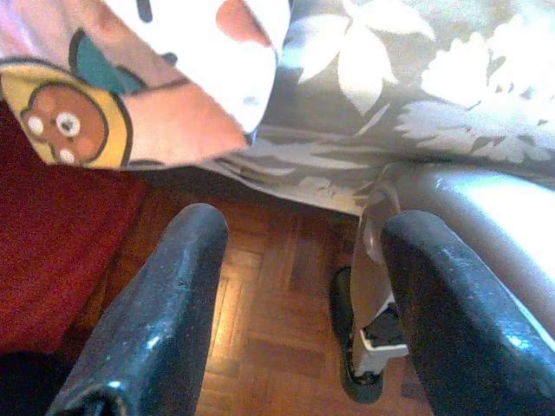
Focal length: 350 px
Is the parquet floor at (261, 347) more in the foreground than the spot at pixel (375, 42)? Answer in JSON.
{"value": false}

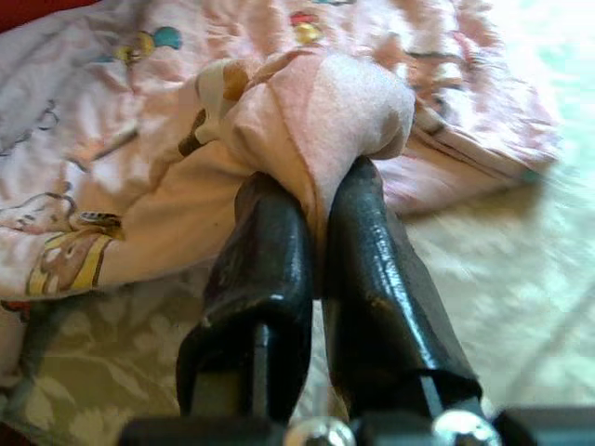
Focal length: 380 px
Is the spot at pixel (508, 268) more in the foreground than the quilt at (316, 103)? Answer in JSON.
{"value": false}

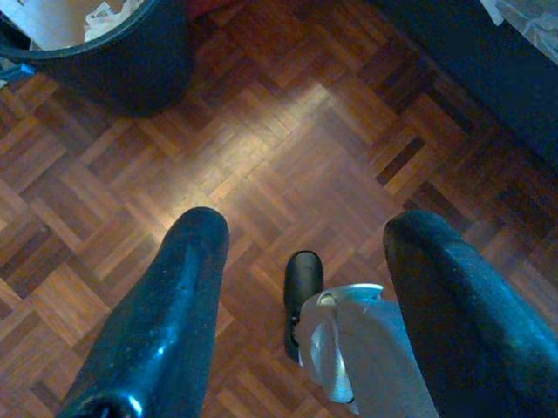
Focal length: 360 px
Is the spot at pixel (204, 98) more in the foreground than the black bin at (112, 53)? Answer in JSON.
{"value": false}

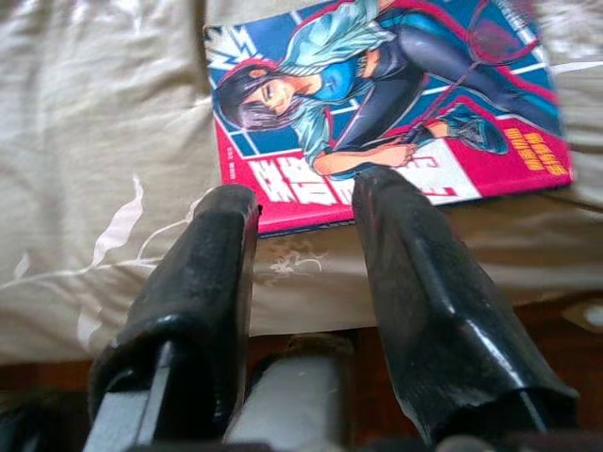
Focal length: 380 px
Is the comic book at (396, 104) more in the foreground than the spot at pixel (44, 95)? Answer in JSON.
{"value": true}

